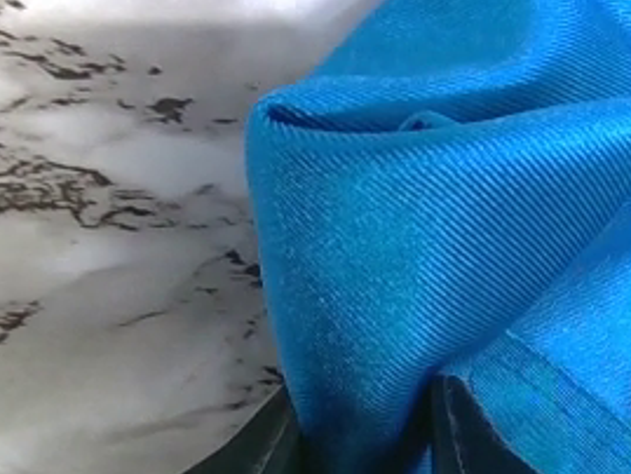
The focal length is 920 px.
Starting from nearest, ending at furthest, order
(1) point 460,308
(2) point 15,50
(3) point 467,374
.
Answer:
(2) point 15,50 → (1) point 460,308 → (3) point 467,374

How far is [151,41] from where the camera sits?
12.0cm

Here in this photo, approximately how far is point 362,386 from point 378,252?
0.020 m

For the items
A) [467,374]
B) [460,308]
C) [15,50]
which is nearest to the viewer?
[15,50]

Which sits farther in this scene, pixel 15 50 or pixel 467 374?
pixel 467 374

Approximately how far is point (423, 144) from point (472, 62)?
1.8cm

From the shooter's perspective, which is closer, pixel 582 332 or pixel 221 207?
pixel 221 207

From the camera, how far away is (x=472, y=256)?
131 millimetres

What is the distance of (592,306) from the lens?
0.168 metres

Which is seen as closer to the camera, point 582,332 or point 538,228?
point 538,228

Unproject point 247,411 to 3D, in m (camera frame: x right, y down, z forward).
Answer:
(-0.011, 0.028, 0.149)

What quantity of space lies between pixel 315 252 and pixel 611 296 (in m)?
0.071

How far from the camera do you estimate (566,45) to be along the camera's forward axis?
138 millimetres

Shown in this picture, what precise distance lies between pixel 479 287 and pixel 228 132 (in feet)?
0.140

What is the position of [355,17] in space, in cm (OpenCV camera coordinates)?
(0.6, -3.0, 12.9)

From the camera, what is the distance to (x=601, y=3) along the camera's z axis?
0.141 meters

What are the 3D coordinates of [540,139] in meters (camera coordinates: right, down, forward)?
(0.032, -0.014, 0.130)

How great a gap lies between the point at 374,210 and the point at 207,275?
0.093 feet

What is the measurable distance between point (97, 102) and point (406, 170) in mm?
41

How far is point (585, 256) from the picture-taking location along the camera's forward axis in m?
0.162

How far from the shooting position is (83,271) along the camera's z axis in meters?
0.129

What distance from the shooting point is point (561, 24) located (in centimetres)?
13.7

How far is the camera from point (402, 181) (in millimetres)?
123
